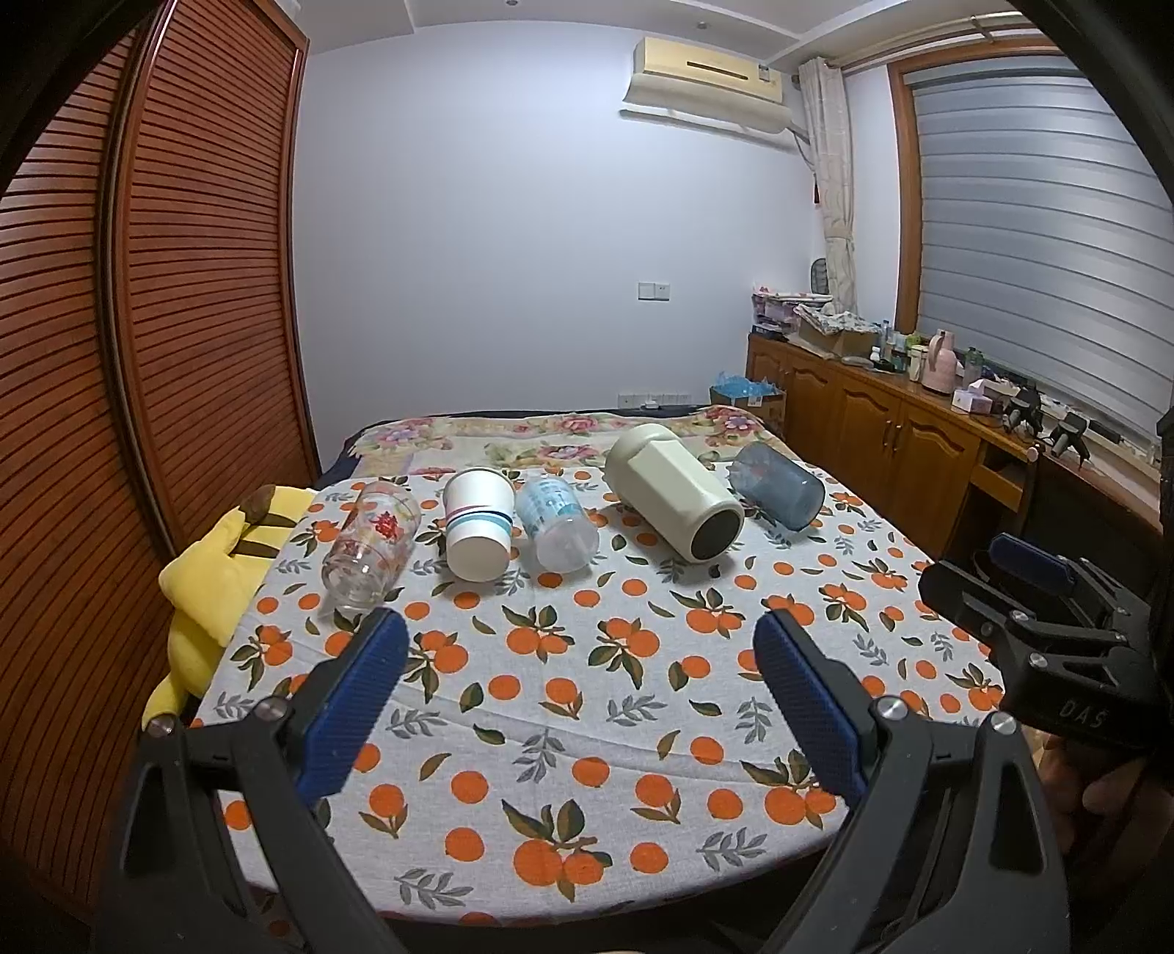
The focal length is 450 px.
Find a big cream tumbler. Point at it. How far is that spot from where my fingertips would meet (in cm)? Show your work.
Where the fingertips would meet: at (582, 606), depth: about 13.1 cm
Big cream tumbler: at (673, 501), depth: about 38.5 cm
Forward = object depth - fingertip depth = 38.5 - 13.1 = 25.4 cm
Right of the fingertips: about 7.9 cm
Down from the fingertips: about -2.4 cm
Straight-line distance = sqrt(forward^2 + right^2 + down^2) = sqrt(25.4^2 + 7.9^2 + (-2.4)^2) = 26.7 cm
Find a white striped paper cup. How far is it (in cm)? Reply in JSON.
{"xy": [479, 523], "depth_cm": 35.2}
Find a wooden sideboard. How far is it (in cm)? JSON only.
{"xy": [896, 434], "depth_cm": 138.0}
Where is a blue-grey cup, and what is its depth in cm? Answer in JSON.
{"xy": [778, 485], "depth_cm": 44.5}
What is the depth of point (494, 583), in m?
0.367
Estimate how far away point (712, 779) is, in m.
0.210
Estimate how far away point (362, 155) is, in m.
1.545
